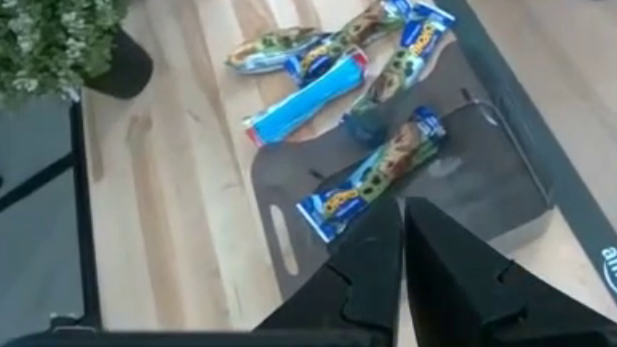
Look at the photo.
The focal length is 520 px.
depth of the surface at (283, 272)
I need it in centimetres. about 37.2 centimetres
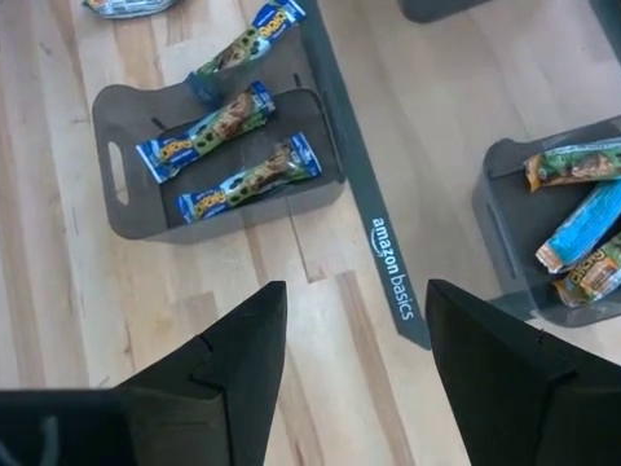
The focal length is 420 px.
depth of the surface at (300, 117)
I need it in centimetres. about 40.8 centimetres
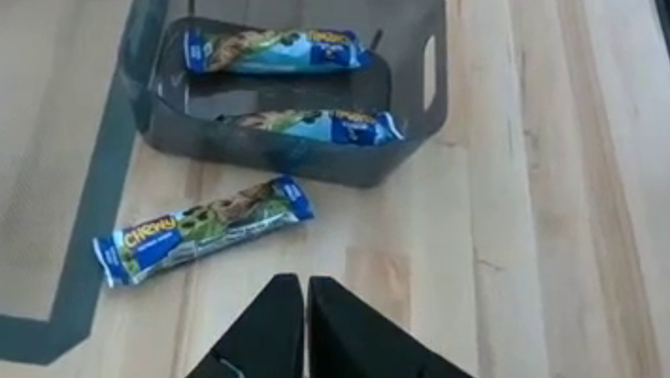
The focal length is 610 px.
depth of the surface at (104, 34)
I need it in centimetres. about 43.3 centimetres
